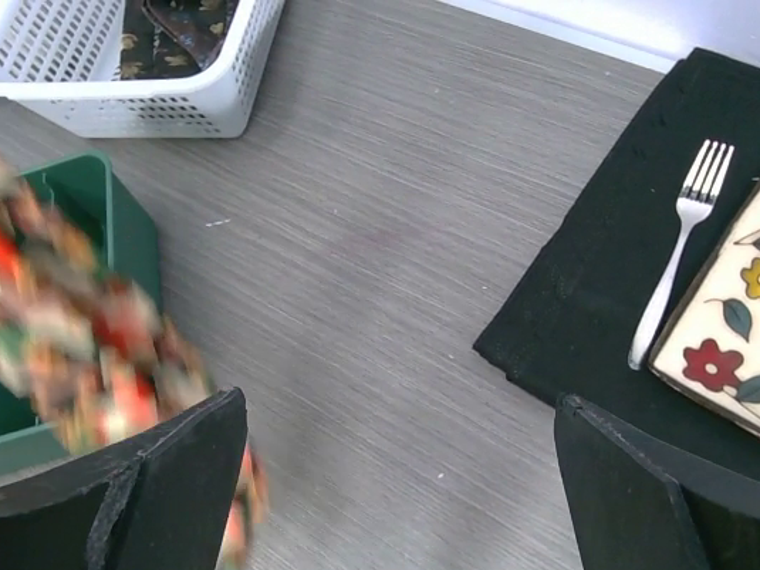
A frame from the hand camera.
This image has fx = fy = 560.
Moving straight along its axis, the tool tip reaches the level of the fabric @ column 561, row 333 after 18.8 centimeters.
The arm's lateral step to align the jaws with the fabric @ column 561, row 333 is 11.7 centimeters right.
